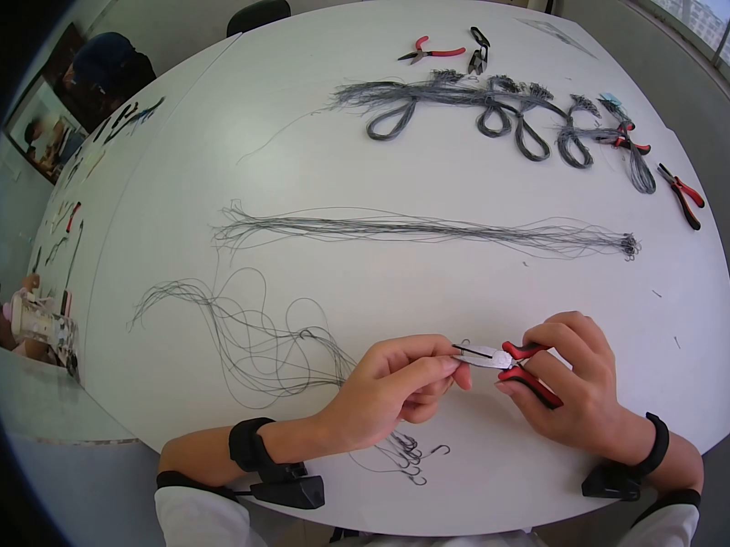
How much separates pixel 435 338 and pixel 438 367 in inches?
1.01

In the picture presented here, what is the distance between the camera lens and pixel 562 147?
268 millimetres

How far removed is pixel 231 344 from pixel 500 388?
26.1 centimetres

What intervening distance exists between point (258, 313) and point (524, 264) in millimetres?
271

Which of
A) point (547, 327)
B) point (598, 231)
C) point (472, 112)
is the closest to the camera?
point (547, 327)

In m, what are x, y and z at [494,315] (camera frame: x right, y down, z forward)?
(0.115, 0.038, 0.230)

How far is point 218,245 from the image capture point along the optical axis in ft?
1.026

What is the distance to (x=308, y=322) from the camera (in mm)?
261

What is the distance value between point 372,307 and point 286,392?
0.118 meters

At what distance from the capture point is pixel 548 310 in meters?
0.225

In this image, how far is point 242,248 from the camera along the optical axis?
306 mm

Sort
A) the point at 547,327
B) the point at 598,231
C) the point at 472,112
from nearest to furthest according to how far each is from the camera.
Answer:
the point at 547,327, the point at 598,231, the point at 472,112

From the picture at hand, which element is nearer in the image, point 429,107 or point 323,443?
point 323,443

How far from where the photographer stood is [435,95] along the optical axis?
1.053 feet

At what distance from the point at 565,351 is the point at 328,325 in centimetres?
19.7

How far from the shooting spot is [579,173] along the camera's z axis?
9.93 inches

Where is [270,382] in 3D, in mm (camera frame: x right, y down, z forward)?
(-96, 105, 252)

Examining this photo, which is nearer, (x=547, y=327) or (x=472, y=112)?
(x=547, y=327)

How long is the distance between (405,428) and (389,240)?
0.176 m

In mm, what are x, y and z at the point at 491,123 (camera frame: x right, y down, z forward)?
(154, -195, 295)

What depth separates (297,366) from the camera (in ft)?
0.822

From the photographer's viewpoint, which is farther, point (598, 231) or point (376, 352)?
point (598, 231)

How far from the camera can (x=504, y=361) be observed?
0.534 feet
